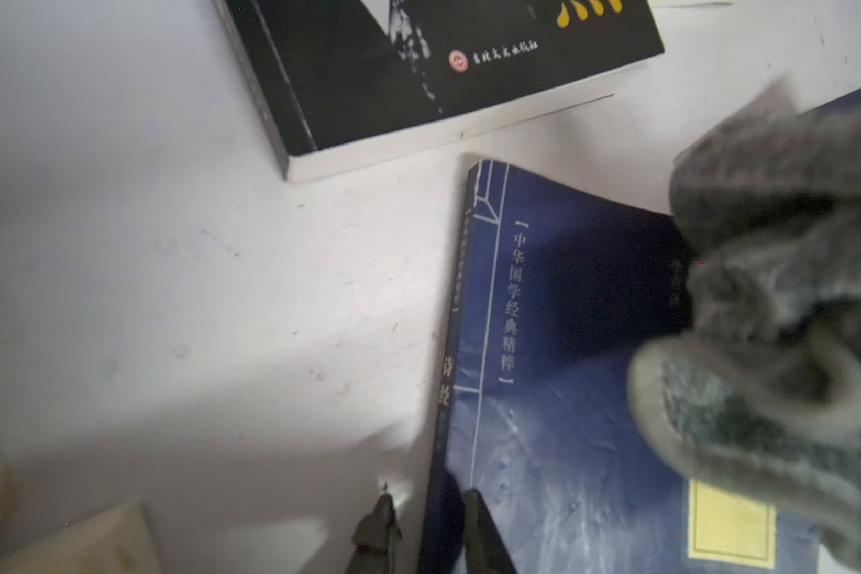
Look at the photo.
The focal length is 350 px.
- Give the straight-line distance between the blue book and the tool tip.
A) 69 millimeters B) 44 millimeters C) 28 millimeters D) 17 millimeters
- A) 69 millimeters
